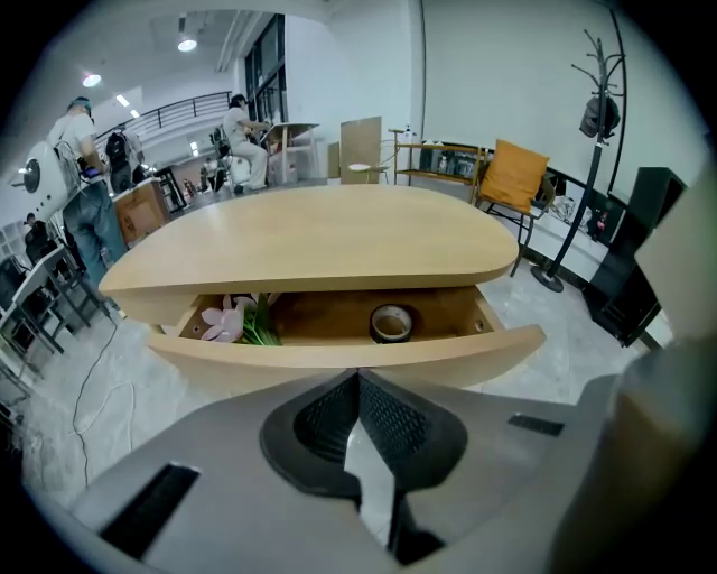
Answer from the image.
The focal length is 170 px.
(1) What is the Euclidean distance between the point at (x=201, y=264) and the point at (x=234, y=250)? Measure in metres.
Solution: 0.047
(2) What is the Euclidean distance between the point at (x=351, y=228) and the point at (x=494, y=381)? Measure in metres.
Solution: 0.673
(3) What is the Euclidean distance between the point at (x=421, y=158) and the point at (x=361, y=133)? Measure in metres.
Solution: 0.753
(4) Note to self: check how much farther the point at (x=494, y=381) is from the camera than the point at (x=351, y=228). Measure in metres.
Solution: 0.230
(5) Distance of the point at (x=475, y=220) from camera < 0.2 metres? Yes or no?
Solution: no
(6) Find the depth of the point at (x=361, y=133). Measure in metres.
Solution: 1.572
(7) At what distance from the camera does the point at (x=234, y=250) appear? Measure in metres.
Solution: 0.184
